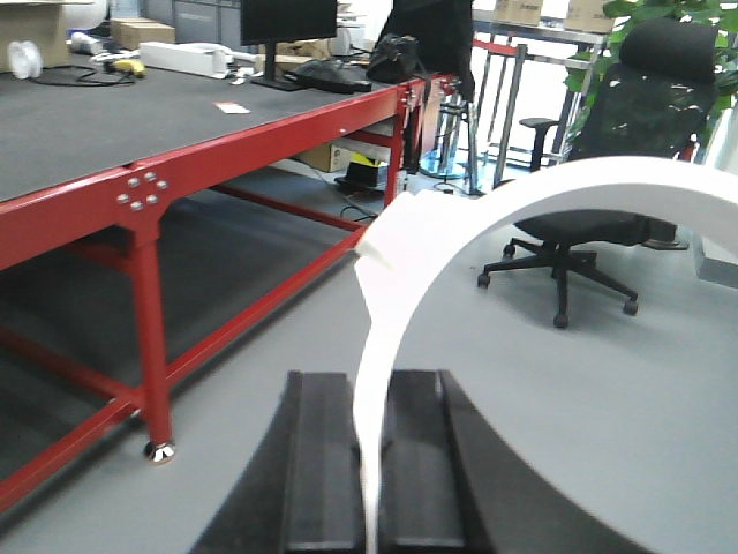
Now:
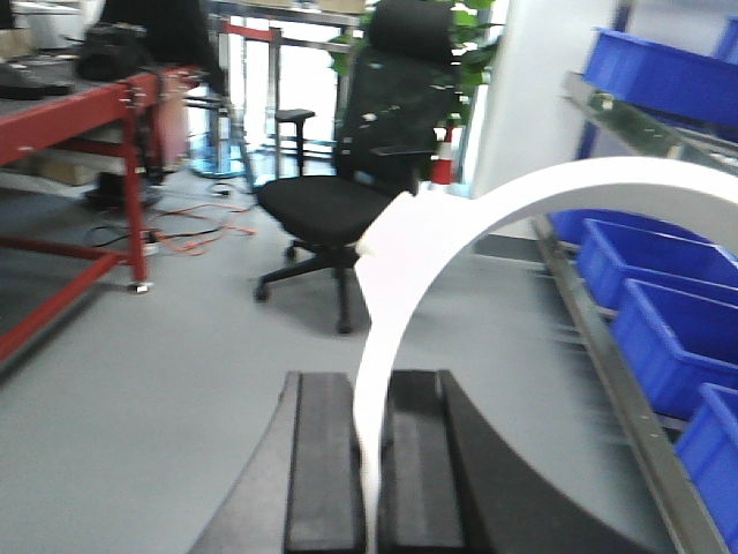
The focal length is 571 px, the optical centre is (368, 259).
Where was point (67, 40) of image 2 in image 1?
[353, 49]
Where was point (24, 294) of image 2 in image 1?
[296, 250]
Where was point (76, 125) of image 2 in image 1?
[368, 116]
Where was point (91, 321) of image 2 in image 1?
[344, 278]
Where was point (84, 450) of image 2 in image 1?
[339, 370]
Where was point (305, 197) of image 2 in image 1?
hidden
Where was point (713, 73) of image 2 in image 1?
out of view
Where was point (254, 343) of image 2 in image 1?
[473, 319]
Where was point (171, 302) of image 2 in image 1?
hidden
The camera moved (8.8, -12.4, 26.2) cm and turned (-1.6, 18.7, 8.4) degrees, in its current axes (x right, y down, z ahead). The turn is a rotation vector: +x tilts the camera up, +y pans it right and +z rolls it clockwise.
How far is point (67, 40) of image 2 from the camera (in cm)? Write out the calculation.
In image 1: (353, 49)
Lens distortion: small
Corrected for the turn = (353, 49) rotated by (1.6, -18.7, -8.4) degrees = (121, 33)
Disparity in x = 121 - 67 = 54 px
Pixels from centre = 121 - 368 = -247 px
Depth = (focal length * move right - pixels from centre * move ahead) / disparity = (571 * 8.8 - (-247) * 26.2) / 54 = (5024.8 - (-6471.4)) / 54 = 11496.2 / 54 = 212.9 cm
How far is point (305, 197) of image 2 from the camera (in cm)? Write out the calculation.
In image 1: hidden, so can't triangulate
Depth by eye ≈ 199.3 cm
